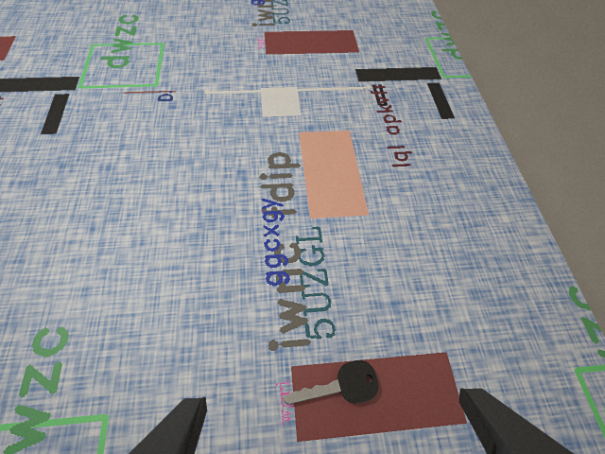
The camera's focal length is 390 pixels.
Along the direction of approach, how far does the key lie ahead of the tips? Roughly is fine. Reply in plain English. Roughly 5 cm.
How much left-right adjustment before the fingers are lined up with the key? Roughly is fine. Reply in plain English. Maybe 1 cm to the right.
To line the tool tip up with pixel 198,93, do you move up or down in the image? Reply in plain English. It has to go up to point at pixel 198,93.
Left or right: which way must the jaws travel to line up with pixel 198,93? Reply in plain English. Pretty sure it's left.
